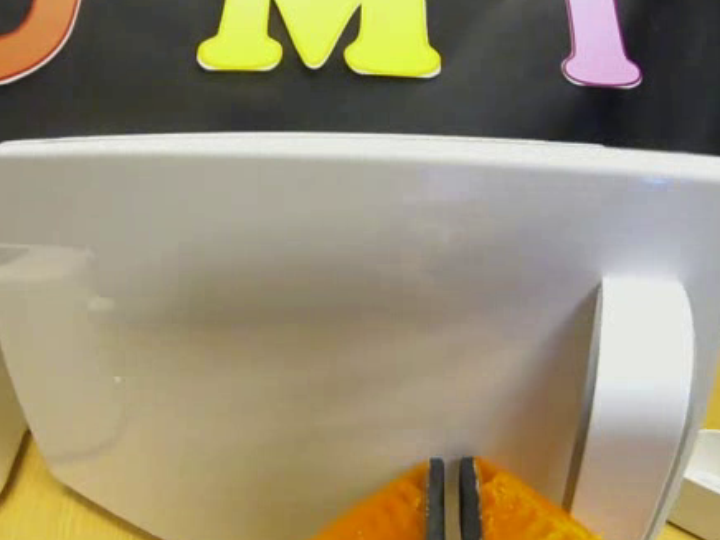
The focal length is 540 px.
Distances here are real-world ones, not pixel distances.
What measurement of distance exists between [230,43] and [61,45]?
0.238m

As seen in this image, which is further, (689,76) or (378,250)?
(689,76)

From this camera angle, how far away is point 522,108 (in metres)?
0.738

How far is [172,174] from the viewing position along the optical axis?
14.5cm

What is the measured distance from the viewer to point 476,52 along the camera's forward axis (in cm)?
71.3

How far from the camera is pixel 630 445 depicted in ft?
0.340

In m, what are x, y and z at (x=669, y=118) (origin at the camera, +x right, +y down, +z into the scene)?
(0.561, -0.318, 0.812)

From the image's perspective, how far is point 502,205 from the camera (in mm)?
121

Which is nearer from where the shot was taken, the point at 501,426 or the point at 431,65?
the point at 501,426

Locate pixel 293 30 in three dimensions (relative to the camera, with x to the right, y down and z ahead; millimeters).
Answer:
(-106, -368, 656)

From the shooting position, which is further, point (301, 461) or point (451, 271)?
point (301, 461)

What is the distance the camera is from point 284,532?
18.2 centimetres

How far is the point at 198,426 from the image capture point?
0.571 feet

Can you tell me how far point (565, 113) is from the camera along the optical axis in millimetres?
754

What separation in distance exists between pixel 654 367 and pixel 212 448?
0.148 metres

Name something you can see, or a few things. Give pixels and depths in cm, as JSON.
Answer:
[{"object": "raised vertical handle", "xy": [643, 413], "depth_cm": 10.1}]

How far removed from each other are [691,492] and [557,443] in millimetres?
177

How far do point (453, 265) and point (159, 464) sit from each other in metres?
0.157
